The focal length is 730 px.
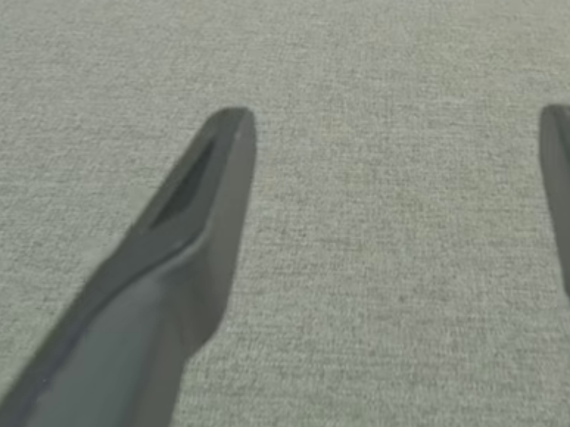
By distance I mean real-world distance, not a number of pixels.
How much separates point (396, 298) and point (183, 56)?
15.7 centimetres

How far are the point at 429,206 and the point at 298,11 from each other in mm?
153

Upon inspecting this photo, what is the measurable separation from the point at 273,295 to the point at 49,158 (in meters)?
0.11

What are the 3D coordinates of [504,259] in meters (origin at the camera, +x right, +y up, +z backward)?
(0.068, -0.014, -0.224)

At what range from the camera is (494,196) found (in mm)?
243

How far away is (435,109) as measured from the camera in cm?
28.0

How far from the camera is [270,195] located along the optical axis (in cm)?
25.1

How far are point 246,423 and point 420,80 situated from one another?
16.0cm

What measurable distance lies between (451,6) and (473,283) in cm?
18.5

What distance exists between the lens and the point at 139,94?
0.30 meters

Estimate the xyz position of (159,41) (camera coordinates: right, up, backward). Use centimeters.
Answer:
(-5.7, 7.9, -32.9)

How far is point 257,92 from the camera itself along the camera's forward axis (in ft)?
0.96

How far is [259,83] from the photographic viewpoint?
0.30m

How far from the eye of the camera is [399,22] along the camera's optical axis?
33.6 centimetres

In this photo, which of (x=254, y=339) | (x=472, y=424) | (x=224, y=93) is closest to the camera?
(x=472, y=424)

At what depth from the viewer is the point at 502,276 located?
22.0 cm

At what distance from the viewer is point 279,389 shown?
0.662 feet

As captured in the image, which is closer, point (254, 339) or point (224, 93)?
point (254, 339)

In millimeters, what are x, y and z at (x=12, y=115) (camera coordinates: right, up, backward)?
(-107, 39, -293)

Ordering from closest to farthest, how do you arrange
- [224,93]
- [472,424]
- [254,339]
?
[472,424] → [254,339] → [224,93]

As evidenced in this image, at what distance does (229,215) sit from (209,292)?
0.035ft

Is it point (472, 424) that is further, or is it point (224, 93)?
point (224, 93)
